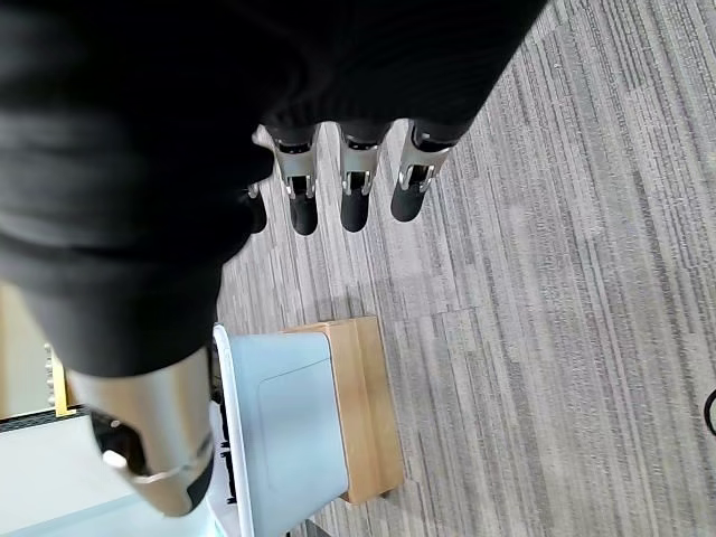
<question>From this vantage point, how far off is pixel (687,274)? Reply in plain English.</question>
<answer>The depth is 43.8 cm.</answer>
<question>What is the distance between the camera and pixel (558,502)? Reply in plain English.</question>
<answer>Roughly 59.4 cm from the viewpoint.</answer>
<question>Pixel (33,313) or pixel (255,295): which one is nearer the camera? Reply in plain English.</question>
<answer>I'd say pixel (33,313).</answer>
<question>How far from pixel (687,274) is pixel (33,313)? Reply in plain English.</question>
<answer>About 61.4 cm apart.</answer>
